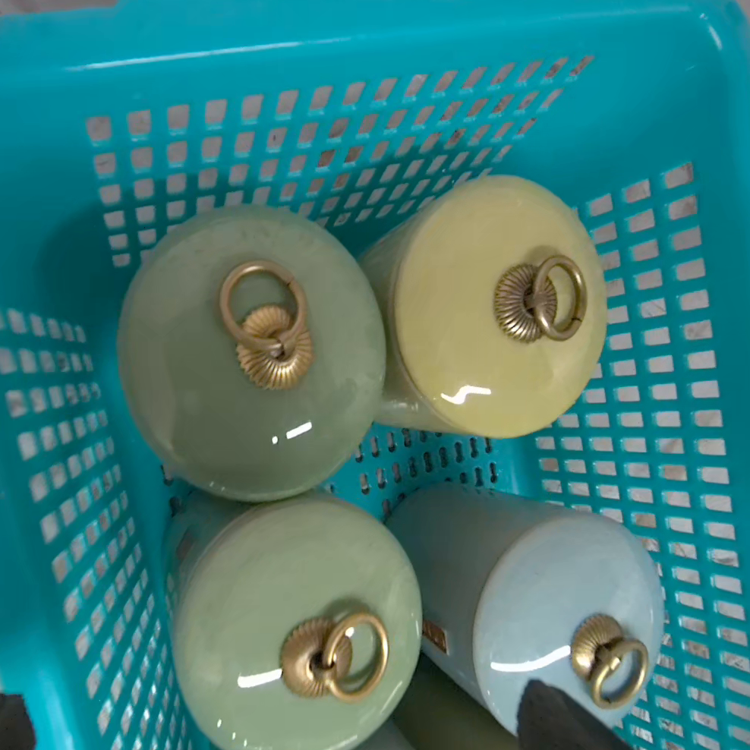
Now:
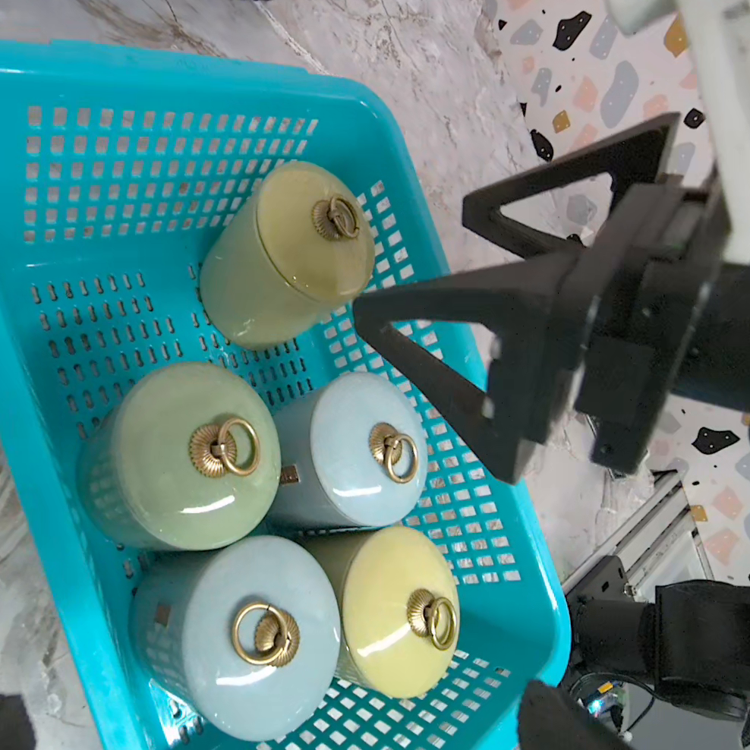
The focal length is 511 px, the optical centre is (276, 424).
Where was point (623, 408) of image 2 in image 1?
moved
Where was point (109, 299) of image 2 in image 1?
hidden
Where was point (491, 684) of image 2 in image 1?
out of view
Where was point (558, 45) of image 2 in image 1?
out of view
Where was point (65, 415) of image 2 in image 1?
[149, 502]
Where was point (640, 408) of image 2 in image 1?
moved
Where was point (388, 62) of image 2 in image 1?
out of view
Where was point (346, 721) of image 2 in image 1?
out of view
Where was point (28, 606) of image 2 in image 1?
hidden
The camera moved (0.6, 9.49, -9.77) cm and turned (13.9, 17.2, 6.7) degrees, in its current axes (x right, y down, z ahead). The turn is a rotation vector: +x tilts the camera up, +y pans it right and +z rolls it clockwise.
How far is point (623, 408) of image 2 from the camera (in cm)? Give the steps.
Match in image 1: it moved, so can't triangulate
Estimated depth ≈ 14.3 cm
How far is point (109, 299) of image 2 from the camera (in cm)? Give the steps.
Match in image 1: hidden, so can't triangulate
Estimated depth ≈ 30.4 cm
